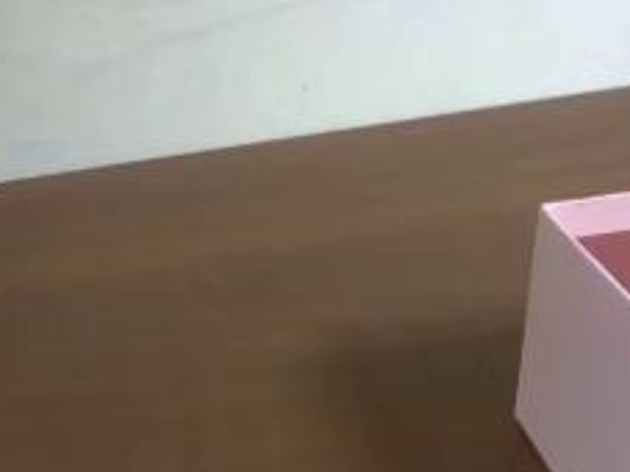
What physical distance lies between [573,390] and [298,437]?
0.340ft

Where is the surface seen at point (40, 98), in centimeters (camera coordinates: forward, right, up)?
(58.1, -18.1, 9.2)

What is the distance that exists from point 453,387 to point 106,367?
15.2 cm

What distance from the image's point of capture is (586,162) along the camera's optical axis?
581 mm

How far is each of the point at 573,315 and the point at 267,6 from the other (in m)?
0.345

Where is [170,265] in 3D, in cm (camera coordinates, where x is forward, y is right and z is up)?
(49.2, -7.9, -1.6)

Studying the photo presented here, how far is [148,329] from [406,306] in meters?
0.124

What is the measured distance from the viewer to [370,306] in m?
0.451

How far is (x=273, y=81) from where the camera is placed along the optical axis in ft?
2.025

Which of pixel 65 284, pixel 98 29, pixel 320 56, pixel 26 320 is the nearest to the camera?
pixel 26 320

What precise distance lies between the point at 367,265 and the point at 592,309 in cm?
19.0

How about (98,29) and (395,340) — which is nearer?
(395,340)

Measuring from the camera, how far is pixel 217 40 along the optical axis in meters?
0.595

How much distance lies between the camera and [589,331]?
30.8 cm

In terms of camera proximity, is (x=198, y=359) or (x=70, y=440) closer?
(x=70, y=440)

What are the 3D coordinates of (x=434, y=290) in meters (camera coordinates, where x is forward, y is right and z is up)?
(0.462, 0.055, -0.027)

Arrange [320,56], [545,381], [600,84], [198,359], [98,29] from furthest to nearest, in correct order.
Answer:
1. [600,84]
2. [320,56]
3. [98,29]
4. [198,359]
5. [545,381]

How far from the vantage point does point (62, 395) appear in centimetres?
39.1

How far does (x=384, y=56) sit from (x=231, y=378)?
301mm

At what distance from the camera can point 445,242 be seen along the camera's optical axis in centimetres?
50.3

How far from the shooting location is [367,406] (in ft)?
1.263

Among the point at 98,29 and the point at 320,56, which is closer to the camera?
the point at 98,29

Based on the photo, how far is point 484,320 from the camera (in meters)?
0.439
